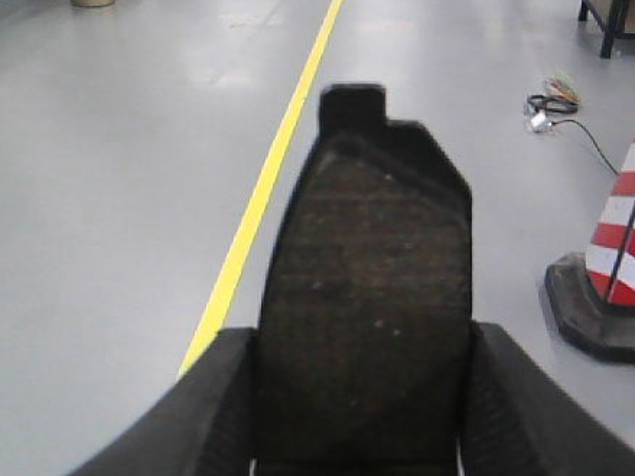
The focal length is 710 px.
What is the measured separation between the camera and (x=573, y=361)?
1.583 m

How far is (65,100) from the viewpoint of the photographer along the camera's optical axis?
2.855 m

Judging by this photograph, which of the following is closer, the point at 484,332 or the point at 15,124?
the point at 484,332

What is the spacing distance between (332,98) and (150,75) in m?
3.104

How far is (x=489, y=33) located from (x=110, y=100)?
1874mm

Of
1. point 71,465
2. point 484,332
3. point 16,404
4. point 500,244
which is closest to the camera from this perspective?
point 484,332

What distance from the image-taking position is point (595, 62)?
3.166m

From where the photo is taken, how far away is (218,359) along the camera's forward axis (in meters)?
0.104

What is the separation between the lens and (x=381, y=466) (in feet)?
0.404

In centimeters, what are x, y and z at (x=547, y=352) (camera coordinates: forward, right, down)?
(160.8, 52.0, 26.0)

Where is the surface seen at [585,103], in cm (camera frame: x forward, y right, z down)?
(278.7, 106.9, -53.9)

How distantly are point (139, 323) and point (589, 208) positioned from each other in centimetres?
133.8

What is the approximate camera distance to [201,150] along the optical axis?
246.0cm

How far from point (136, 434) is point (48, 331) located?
173.3cm

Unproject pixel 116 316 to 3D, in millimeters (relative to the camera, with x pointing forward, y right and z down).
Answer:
(1739, -475, 185)

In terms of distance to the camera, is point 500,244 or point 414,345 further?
point 500,244

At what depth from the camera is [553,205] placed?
2139 millimetres

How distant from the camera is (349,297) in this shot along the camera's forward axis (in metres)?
0.118

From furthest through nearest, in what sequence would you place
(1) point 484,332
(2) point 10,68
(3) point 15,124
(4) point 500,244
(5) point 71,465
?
(2) point 10,68 > (3) point 15,124 > (4) point 500,244 > (5) point 71,465 > (1) point 484,332

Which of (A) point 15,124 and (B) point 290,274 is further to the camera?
(A) point 15,124

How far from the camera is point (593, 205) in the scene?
2133 millimetres

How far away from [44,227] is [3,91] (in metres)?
1.135

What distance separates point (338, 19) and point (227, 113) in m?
1.297
